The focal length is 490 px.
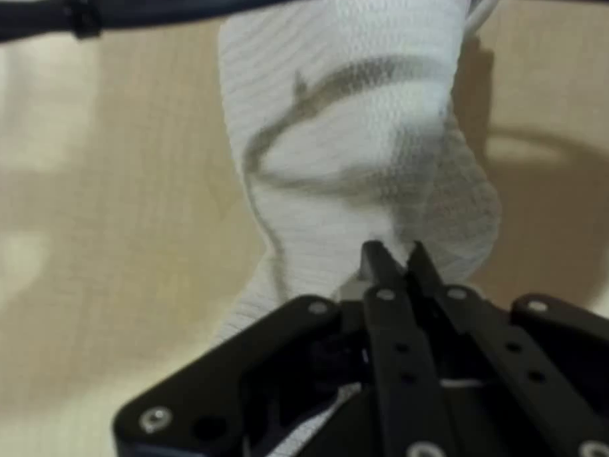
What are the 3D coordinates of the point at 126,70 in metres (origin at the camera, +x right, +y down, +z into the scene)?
(-0.111, -0.098, 0.305)

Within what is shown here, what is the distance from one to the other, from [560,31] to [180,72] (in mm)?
271

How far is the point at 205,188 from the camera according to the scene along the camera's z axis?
34.0 cm

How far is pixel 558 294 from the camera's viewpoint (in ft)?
1.41

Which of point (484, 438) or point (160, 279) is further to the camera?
point (160, 279)

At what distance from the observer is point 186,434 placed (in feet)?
0.27

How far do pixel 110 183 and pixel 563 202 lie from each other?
35.0 centimetres

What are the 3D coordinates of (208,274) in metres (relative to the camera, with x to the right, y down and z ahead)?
(-0.071, 0.034, 0.361)

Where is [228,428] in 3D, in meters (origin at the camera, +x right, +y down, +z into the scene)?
(-0.013, 0.035, 0.086)

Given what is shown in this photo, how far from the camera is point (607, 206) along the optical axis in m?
0.41

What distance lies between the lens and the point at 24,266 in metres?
0.33

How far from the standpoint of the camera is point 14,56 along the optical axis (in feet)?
0.95

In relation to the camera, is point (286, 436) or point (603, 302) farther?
point (603, 302)

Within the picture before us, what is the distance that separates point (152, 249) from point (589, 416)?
31.1 centimetres

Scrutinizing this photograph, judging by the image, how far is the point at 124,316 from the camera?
35.9 cm

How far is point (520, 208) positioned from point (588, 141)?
0.07 m

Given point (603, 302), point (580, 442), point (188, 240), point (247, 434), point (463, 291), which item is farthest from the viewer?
point (603, 302)

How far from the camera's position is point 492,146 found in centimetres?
37.1

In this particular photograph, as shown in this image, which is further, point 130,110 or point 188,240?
point 188,240

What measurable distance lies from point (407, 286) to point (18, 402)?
1.129 ft

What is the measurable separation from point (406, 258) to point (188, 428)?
0.301ft

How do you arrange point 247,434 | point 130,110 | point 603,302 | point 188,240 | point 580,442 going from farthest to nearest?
point 603,302 → point 188,240 → point 130,110 → point 247,434 → point 580,442

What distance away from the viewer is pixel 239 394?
93mm
